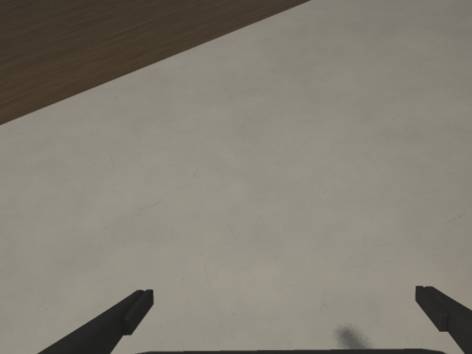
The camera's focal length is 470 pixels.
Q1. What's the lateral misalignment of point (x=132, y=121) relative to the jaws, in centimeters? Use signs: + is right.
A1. -14.1

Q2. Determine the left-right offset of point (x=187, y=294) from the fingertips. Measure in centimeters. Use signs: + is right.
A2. -5.9

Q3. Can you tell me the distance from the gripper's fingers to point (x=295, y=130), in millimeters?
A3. 270

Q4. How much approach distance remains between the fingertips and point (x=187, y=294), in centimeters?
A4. 13.4

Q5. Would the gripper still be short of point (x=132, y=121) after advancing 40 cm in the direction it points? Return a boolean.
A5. false

